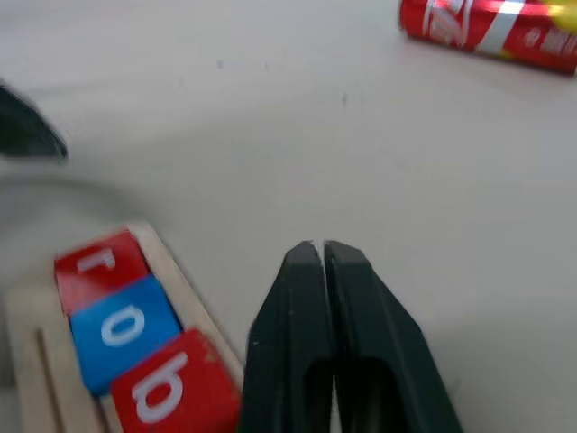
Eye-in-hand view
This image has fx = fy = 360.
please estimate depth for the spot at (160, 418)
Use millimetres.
97 millimetres from the camera.

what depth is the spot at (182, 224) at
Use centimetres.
About 16.2 centimetres.

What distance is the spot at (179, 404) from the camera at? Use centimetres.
About 9.9 centimetres.

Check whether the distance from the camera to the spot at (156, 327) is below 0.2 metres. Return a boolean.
True

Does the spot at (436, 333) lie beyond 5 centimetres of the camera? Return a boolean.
True

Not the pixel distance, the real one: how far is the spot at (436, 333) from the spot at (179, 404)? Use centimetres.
Around 8.3 centimetres, point to point.

